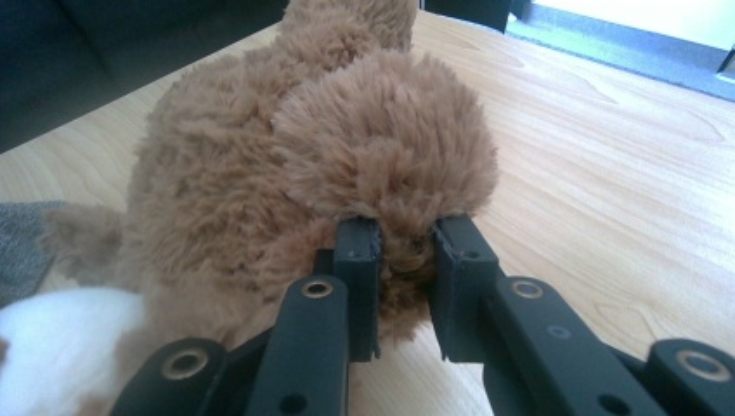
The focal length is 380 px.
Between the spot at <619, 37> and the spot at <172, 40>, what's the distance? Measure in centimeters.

169.6

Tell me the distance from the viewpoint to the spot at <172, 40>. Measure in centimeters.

98.2

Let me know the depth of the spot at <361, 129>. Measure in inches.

3.6

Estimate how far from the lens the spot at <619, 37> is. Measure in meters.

1.564

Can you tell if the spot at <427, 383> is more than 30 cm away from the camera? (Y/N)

N

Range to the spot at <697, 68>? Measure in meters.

1.484

